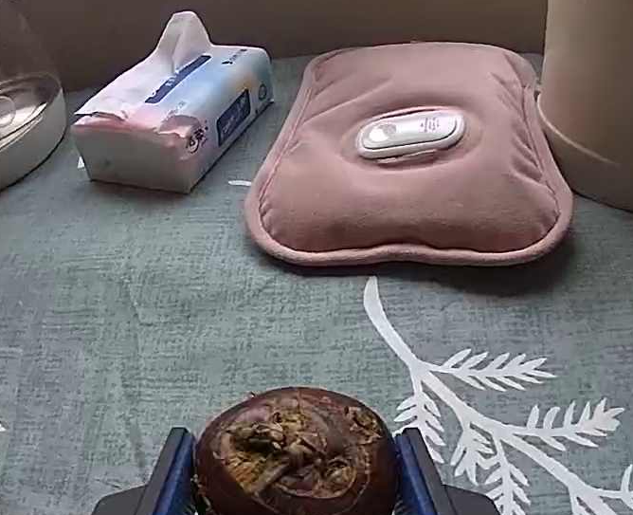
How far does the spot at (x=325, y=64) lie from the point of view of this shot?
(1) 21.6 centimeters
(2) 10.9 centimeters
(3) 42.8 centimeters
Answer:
(3)
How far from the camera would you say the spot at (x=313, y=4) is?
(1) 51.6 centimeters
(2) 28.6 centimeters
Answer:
(1)
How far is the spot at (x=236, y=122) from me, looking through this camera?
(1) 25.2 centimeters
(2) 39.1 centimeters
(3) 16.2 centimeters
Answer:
(2)
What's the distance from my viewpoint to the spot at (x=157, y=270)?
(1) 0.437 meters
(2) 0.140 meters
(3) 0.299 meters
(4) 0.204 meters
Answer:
(3)
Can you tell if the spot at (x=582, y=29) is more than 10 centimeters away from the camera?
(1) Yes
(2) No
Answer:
(1)
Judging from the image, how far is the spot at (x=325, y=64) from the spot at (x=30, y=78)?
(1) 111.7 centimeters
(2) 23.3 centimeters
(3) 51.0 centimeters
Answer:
(2)
